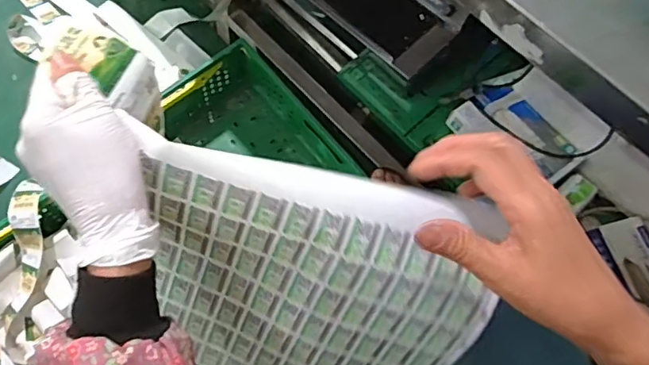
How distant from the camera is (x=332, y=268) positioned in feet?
1.160

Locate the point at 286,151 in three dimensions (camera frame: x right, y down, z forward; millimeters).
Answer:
(-101, -77, 1347)

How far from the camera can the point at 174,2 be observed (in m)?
1.387

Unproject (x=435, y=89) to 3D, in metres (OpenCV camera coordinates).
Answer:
(0.226, -0.199, 1.182)

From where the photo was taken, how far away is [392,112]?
115.7 cm

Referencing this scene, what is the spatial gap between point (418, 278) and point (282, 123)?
3.235ft

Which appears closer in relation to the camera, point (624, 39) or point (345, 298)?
point (345, 298)

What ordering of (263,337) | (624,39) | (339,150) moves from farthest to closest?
1. (339,150)
2. (624,39)
3. (263,337)

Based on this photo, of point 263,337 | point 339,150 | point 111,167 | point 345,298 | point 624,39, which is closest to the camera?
point 111,167

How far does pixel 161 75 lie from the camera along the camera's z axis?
53.38 inches

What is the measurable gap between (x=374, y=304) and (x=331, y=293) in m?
0.029

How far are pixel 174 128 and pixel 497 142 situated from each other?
1.028 metres

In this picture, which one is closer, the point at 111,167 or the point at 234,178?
the point at 111,167

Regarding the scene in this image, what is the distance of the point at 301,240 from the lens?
345mm

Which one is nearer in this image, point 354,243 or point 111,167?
point 111,167

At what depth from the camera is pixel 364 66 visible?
1.185m

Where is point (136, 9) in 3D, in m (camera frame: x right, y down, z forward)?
(-0.503, -0.459, 1.354)

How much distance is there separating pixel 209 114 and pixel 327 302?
101.2 centimetres

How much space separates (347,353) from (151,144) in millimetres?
206

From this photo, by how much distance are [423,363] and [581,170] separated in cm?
84.8

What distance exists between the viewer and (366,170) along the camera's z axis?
114.2cm

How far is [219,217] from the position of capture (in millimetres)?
341

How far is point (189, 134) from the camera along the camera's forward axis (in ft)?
4.208
